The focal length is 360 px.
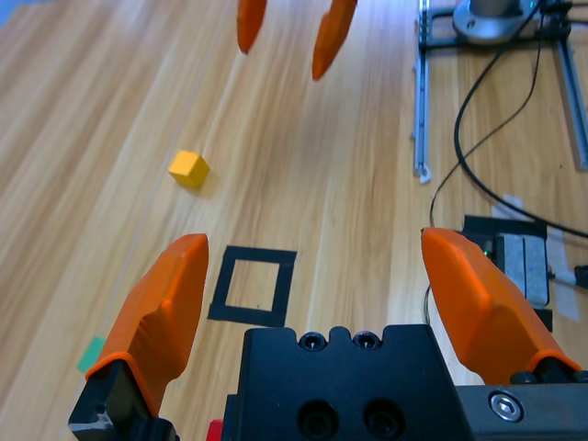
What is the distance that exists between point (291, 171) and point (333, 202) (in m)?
0.086

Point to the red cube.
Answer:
(213,430)

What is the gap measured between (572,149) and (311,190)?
33.6 cm

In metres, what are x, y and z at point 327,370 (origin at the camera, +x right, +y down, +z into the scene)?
(0.007, 0.029, 0.071)

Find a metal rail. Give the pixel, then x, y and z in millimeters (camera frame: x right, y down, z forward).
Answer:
(422, 92), at (193, -196, 538)

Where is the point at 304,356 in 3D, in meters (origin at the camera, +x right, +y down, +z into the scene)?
(0.002, 0.028, 0.074)

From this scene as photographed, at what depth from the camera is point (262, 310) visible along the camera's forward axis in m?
0.450

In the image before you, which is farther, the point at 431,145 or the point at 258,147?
the point at 258,147

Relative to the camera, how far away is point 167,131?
0.640 m

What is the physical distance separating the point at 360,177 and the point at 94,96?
0.594 metres

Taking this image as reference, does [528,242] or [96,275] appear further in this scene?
[96,275]

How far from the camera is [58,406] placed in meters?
0.455

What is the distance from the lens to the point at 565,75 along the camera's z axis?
0.497 metres

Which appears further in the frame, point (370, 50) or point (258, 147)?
point (370, 50)

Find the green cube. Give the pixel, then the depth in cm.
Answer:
[90,353], 43.5 cm

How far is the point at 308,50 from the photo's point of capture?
0.651 metres

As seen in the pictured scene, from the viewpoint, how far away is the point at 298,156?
547 mm

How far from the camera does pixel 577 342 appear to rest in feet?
1.178

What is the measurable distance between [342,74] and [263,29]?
223 millimetres

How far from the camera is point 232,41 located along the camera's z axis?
0.715 meters
